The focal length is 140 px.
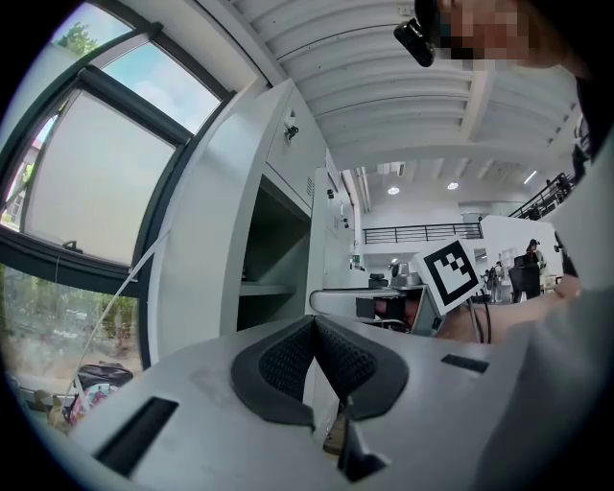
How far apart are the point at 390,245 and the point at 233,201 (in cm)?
713.5

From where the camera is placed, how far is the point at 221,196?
24.3 cm

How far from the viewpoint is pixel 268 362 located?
0.06 metres

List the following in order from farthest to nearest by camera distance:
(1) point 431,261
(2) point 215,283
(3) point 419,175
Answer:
(3) point 419,175, (2) point 215,283, (1) point 431,261

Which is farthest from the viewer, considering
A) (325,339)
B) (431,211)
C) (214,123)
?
(431,211)

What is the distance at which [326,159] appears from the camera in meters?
0.62

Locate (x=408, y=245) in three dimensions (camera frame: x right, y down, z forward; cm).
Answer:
(448.1, -2.3, 585.1)

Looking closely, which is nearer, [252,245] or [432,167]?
[252,245]

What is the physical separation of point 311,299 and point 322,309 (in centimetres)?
1.9

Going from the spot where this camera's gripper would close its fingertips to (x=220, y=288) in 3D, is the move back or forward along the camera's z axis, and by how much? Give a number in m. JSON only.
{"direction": "forward", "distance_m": 0.066}

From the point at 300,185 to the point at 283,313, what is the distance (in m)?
0.39

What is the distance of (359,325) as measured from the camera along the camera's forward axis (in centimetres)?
8.3

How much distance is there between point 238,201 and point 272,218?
10.49 inches

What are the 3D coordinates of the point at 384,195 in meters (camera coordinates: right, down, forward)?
(3.518, -2.372, 6.187)

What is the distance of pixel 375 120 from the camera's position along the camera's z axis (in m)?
1.27

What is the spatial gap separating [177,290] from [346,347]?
378 millimetres

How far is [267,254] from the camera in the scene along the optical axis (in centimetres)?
52.8

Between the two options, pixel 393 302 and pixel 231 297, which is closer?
pixel 393 302

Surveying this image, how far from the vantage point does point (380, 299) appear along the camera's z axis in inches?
5.60

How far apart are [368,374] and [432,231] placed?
303.21 inches

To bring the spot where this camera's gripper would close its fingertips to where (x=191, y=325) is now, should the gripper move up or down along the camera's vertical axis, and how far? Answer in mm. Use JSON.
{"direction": "down", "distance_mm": 90}

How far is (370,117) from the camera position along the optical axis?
1251mm

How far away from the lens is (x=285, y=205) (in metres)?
0.36

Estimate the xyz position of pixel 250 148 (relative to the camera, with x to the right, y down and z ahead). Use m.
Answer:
(-0.115, -0.193, 0.245)

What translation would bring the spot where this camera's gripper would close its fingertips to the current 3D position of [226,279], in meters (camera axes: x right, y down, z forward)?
(-0.120, -0.007, 0.070)

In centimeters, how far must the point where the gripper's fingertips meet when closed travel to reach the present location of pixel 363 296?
6.3
